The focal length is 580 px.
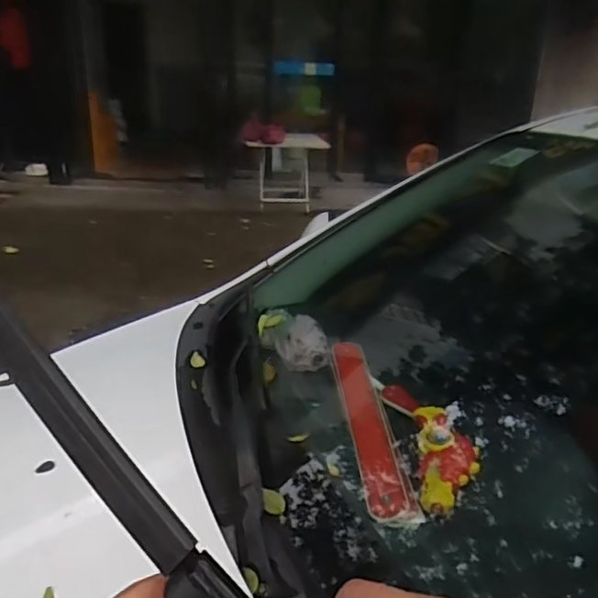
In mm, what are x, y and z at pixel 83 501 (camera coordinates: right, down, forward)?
(-285, 267, 764)

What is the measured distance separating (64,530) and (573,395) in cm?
202.4

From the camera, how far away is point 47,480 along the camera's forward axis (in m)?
0.80

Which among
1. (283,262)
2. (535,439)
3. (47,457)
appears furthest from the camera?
(535,439)

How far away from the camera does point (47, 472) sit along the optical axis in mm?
811

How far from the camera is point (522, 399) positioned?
2.59 metres

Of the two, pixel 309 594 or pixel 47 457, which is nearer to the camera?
pixel 309 594

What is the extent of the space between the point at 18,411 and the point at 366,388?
22.31 inches

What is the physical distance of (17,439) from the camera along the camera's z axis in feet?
2.88

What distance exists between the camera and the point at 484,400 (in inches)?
101.76

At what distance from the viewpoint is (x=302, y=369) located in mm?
1026

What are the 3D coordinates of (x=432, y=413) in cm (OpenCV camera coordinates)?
(19.4, 16.6, 84.2)

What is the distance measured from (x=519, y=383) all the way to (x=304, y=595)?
2188 mm

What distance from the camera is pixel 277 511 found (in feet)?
2.42

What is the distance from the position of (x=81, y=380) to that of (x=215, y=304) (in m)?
0.39

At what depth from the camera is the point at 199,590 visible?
0.653ft

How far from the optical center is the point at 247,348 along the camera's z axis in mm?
1027

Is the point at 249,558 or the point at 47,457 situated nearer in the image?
the point at 249,558

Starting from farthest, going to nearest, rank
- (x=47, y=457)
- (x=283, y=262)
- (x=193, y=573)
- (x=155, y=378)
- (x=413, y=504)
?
(x=283, y=262), (x=155, y=378), (x=47, y=457), (x=413, y=504), (x=193, y=573)

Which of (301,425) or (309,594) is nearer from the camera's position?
(309,594)

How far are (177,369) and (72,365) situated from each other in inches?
7.78

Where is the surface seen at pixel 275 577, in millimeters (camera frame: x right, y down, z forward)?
(-27, 322, 670)

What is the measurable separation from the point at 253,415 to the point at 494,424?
193.4 centimetres
